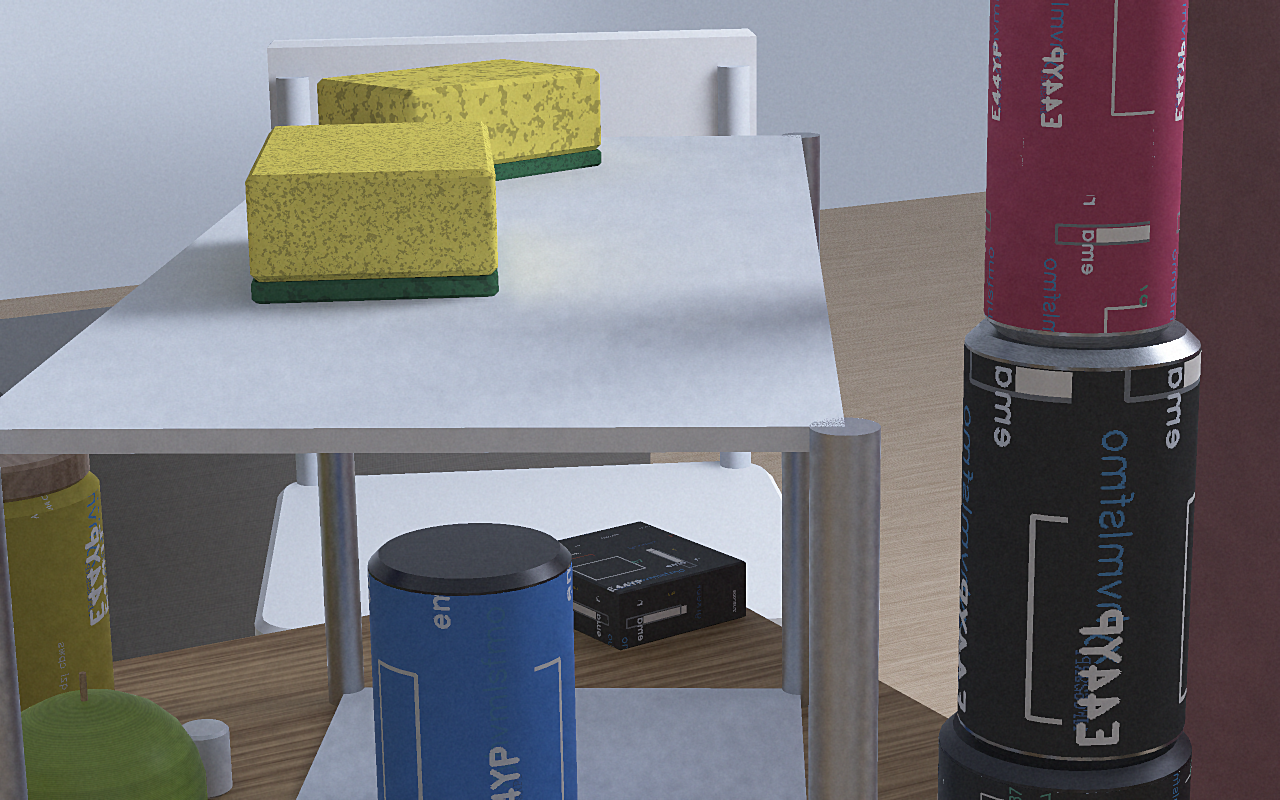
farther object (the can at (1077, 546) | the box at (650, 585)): The box.
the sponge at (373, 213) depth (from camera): 657 millimeters.
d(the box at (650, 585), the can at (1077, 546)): 457 millimeters.
